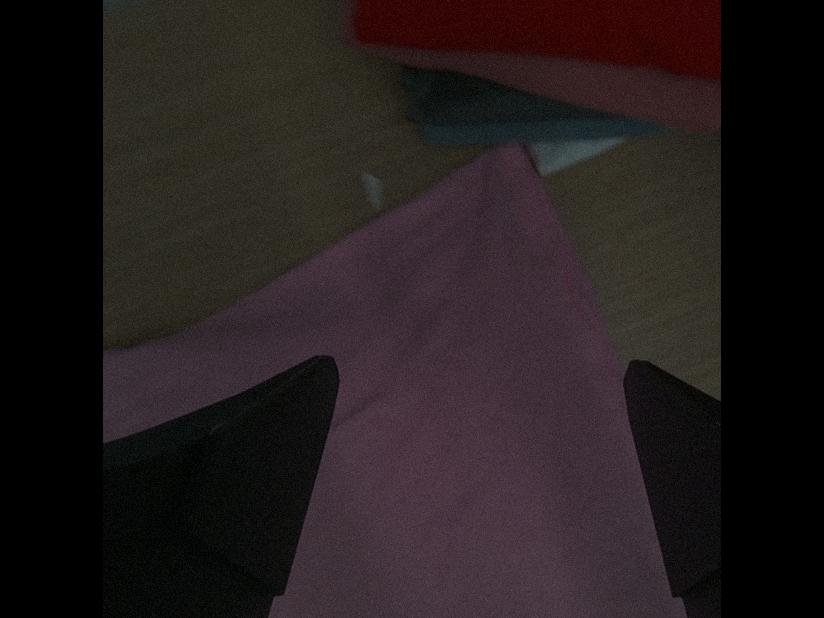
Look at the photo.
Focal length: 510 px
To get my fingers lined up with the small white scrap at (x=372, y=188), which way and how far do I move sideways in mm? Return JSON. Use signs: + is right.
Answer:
{"right_mm": -82}
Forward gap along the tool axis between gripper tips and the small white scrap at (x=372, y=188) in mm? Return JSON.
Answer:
{"value_mm": 224}
